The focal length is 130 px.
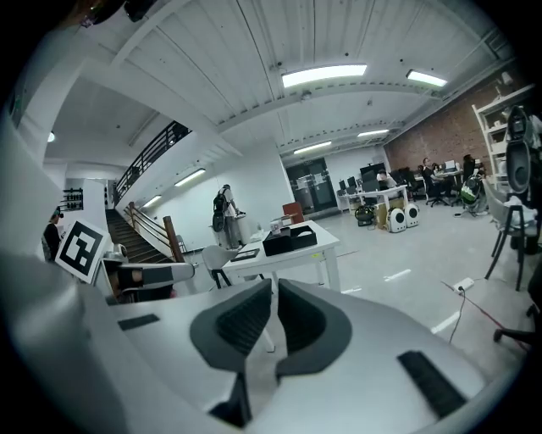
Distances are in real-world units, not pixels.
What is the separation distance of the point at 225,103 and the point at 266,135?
1.558m

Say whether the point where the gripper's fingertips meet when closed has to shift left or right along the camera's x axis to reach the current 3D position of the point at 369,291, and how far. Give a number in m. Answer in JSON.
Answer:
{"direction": "right", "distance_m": 0.959}

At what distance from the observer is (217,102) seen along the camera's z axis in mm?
1645

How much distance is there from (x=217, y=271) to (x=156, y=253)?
3.237 m

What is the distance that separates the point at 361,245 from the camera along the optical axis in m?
1.968

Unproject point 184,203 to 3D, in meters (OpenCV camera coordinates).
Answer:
(-3.217, -0.499, 4.036)

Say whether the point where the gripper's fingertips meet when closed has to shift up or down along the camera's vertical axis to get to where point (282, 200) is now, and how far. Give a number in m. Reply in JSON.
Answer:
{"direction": "up", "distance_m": 0.505}

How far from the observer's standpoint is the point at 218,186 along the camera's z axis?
12.316 ft

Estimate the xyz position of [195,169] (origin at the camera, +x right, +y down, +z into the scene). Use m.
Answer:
(-2.590, -1.550, 3.694)

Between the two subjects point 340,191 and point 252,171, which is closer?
point 252,171

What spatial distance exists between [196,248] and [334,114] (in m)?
6.049

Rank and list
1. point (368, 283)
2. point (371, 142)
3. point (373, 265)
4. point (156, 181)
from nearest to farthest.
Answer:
1. point (368, 283)
2. point (373, 265)
3. point (156, 181)
4. point (371, 142)

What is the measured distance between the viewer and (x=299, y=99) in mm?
1838

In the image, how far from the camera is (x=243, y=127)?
8.243 feet

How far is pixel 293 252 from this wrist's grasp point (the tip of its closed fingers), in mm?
518

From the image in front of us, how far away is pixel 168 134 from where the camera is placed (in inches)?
103.39

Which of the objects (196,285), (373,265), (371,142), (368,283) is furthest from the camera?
(371,142)

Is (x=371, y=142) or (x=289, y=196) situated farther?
(x=371, y=142)

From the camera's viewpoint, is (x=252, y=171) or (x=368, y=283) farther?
(x=252, y=171)

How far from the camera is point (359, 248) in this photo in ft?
6.181

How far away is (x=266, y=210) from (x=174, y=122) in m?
3.706

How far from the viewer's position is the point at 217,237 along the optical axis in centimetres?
325.4

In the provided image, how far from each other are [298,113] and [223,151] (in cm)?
224.9

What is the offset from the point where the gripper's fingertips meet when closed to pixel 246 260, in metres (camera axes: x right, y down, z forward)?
(-0.145, 0.187, 0.564)

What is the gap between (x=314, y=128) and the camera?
3260 mm

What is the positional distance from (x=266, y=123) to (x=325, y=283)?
333.7cm

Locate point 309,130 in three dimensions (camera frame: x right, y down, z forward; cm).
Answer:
(108.1, -259.6, 336.4)
